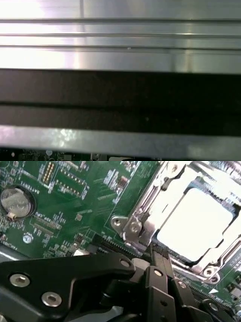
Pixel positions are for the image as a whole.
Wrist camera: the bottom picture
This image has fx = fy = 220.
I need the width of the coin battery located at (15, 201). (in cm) 2.3 centimetres.
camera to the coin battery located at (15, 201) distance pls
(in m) 0.149 metres.
